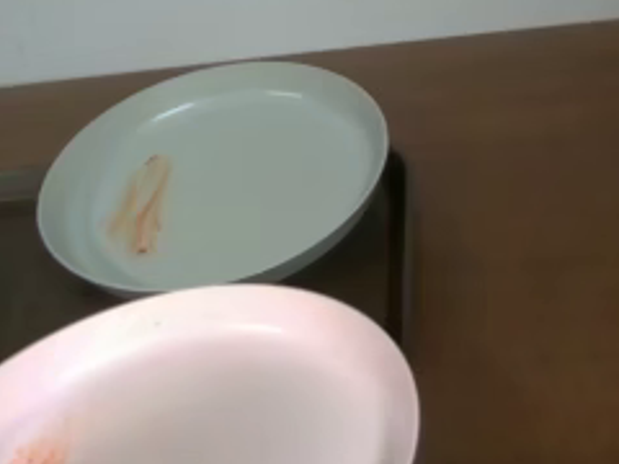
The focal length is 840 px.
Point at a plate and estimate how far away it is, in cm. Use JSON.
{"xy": [207, 186], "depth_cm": 45.5}
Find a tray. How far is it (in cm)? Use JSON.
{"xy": [14, 295], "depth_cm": 42.0}
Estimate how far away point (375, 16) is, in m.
0.618
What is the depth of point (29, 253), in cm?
45.1
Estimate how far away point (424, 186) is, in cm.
45.0
